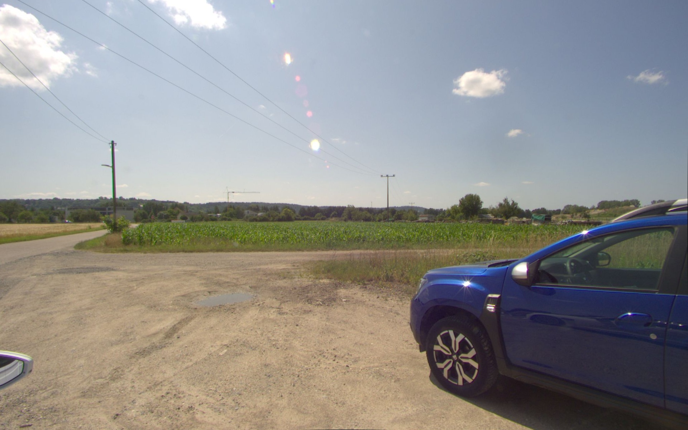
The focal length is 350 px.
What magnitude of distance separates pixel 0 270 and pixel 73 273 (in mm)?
2568

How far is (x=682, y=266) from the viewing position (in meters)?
2.13

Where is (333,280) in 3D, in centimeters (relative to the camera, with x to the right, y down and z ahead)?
(-28, 146, 915)

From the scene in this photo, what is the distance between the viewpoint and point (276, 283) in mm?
8635

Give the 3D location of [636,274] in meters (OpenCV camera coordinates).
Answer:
(2.84, 0.49, 3.42)

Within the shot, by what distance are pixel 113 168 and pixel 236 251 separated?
23.4m

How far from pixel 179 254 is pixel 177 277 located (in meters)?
5.97

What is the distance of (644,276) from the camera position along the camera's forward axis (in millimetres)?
3361

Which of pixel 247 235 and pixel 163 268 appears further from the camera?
pixel 247 235

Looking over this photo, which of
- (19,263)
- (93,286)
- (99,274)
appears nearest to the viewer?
(93,286)

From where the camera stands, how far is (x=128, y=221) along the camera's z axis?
3267 centimetres

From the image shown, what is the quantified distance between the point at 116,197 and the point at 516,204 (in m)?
75.9

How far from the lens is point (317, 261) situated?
12.8 metres

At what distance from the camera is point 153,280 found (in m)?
8.84

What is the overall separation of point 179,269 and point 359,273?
18.8 ft

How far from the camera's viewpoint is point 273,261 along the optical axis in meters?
12.9

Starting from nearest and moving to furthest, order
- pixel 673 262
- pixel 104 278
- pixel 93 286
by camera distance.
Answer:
pixel 673 262
pixel 93 286
pixel 104 278

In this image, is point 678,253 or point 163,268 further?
point 163,268

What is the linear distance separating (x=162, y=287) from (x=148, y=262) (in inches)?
203

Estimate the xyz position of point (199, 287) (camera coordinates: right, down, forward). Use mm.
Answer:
(-3321, 1457, 8025)

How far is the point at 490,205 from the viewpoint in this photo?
255 ft

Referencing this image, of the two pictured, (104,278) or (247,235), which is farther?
(247,235)

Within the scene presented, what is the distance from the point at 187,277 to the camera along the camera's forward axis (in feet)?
30.7
